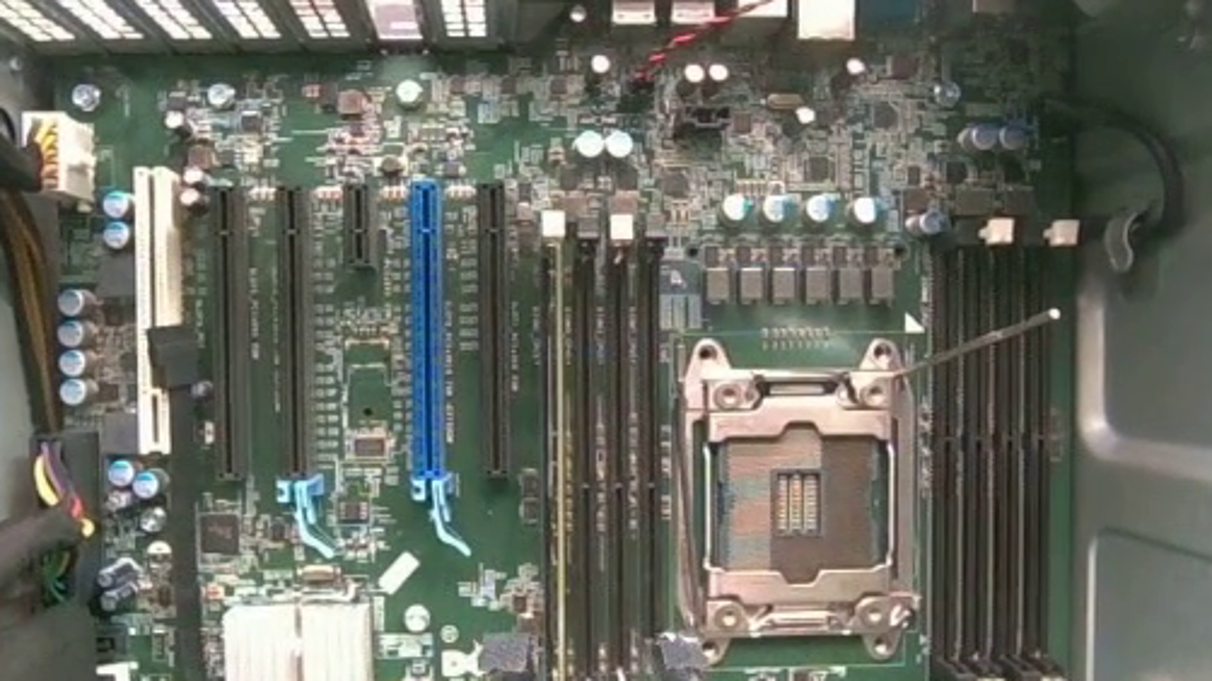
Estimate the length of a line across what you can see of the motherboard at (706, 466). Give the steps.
Real span: about 30.4 cm
Edge pixels: (106, 510), (1064, 440)
Span in the image = sqrt((1064 - 106)^2 + (510 - 440)^2) = 961 px
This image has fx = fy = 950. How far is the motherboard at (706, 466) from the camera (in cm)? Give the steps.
Distance from the camera = focal length * real span / span in the image = 950 * 30.4 / 961 = 30.1 cm
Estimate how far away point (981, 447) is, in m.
0.30
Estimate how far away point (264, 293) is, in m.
0.30
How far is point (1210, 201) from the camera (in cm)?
25.4
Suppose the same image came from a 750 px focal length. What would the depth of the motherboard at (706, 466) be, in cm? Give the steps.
Distance from the camera = focal length * real span / span in the image = 750 * 30.4 / 961 = 23.7 cm
